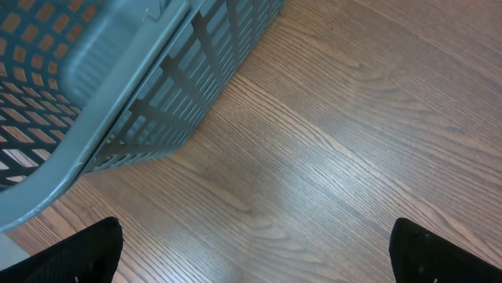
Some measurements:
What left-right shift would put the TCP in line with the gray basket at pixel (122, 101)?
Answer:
70 mm left
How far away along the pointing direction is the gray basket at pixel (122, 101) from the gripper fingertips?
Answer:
approx. 64 mm
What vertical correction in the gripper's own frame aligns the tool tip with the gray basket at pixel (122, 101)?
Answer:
31 mm up
